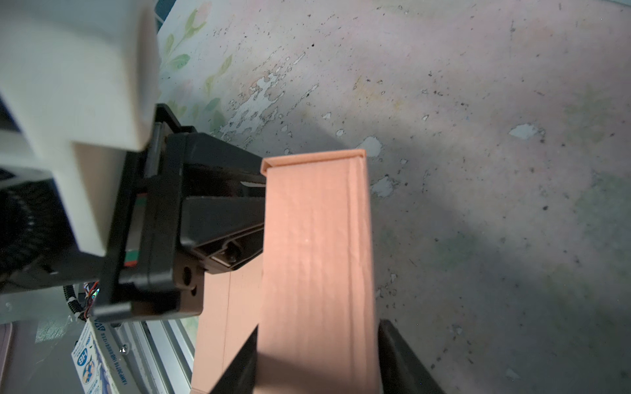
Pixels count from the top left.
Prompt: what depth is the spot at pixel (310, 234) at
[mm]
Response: 81

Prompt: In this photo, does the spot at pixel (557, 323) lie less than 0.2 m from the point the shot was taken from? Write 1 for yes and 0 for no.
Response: 1

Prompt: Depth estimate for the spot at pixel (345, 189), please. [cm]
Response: 8

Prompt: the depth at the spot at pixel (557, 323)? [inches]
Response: 5

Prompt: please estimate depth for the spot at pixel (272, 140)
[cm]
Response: 24

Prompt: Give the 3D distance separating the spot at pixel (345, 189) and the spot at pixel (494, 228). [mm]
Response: 119

